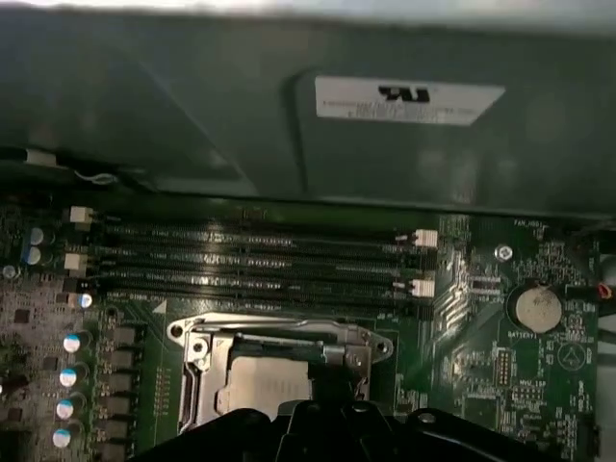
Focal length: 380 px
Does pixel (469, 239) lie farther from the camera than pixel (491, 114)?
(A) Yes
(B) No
A
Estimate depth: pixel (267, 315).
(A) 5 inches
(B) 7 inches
B
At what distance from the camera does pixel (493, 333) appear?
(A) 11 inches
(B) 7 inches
B
